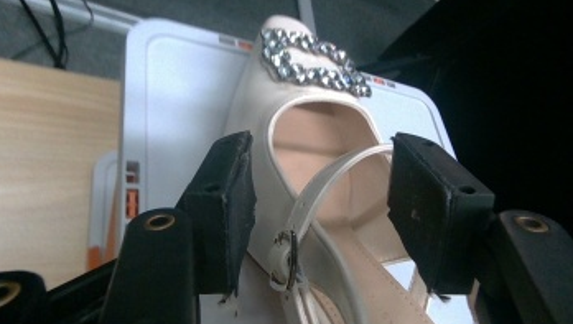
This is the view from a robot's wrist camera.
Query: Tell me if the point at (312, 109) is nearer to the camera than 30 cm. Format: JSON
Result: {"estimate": true}
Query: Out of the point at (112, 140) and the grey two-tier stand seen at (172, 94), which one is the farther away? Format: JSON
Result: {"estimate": "point at (112, 140)"}
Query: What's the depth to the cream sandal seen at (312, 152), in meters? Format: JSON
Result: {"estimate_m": 0.186}
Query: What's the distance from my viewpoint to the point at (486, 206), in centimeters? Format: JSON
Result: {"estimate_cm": 7.4}
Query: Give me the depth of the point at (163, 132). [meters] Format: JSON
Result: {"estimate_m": 0.162}
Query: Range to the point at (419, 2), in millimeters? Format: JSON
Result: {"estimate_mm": 2352}
